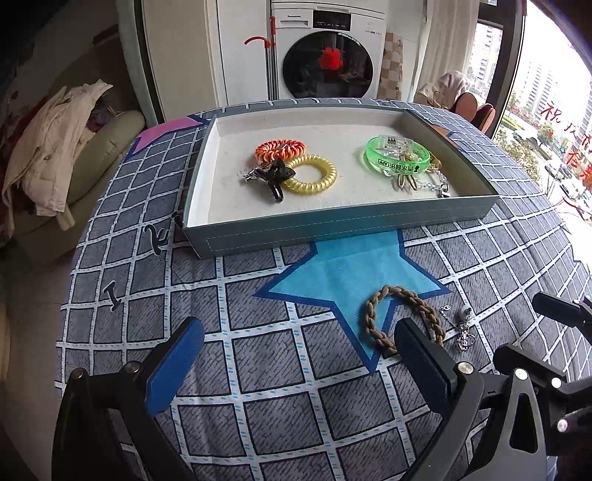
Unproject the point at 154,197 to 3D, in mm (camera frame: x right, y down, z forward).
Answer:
(-155, -60, 207)

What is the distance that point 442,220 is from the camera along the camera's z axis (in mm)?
177

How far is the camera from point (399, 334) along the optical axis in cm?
10.1

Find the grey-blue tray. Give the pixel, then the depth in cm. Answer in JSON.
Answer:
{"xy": [333, 225], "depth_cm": 15.5}

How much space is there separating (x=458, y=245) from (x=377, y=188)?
3.69 inches

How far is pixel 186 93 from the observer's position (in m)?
0.69

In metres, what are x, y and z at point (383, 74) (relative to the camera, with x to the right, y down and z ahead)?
(0.497, -1.053, 0.969)

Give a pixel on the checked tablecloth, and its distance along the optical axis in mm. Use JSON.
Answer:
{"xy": [258, 370], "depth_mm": 117}

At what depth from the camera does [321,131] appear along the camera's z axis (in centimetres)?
27.2

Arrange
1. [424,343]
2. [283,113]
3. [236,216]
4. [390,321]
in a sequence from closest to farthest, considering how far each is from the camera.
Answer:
[424,343], [390,321], [236,216], [283,113]

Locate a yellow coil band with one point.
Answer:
(310, 174)

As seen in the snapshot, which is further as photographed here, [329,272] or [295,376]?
[329,272]

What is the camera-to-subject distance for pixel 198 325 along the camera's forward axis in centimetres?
10.3

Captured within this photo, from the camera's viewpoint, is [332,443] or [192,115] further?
[192,115]

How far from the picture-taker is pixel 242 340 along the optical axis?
5.03 inches

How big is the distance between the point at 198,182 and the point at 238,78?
3.823 ft

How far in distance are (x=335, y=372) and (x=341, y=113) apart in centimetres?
31.3

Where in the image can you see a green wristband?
(396, 157)

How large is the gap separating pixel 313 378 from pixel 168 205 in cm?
19.9

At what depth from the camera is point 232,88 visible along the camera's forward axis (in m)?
0.96

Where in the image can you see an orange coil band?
(279, 147)

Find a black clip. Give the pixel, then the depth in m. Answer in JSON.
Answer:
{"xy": [276, 180], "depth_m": 0.188}

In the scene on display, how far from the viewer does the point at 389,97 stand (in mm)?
1095
